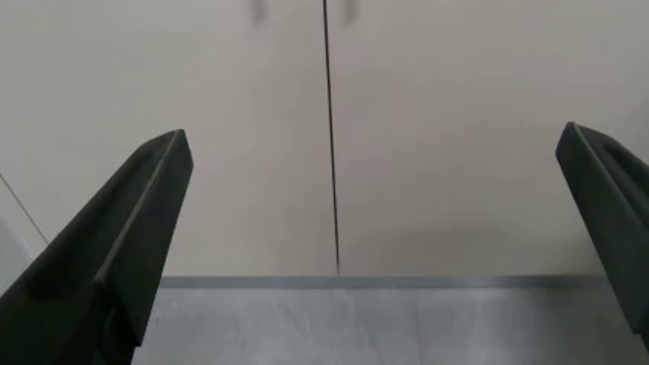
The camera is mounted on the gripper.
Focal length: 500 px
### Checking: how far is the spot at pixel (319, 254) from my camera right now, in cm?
60.5 centimetres

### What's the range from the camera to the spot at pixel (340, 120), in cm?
46.3 centimetres

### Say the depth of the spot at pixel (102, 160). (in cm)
51.2 centimetres

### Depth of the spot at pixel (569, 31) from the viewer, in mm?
397 millimetres

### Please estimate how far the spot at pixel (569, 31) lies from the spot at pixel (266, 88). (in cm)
25.6 centimetres

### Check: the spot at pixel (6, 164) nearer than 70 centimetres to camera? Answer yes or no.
yes

